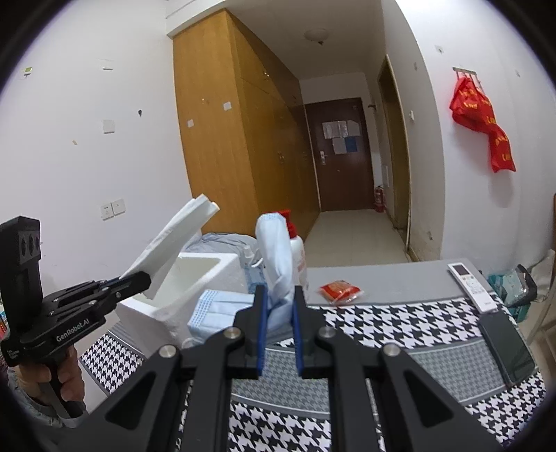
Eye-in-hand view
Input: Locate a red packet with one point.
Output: (341,291)
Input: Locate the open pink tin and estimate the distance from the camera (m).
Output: I don't see the open pink tin anywhere in the frame.
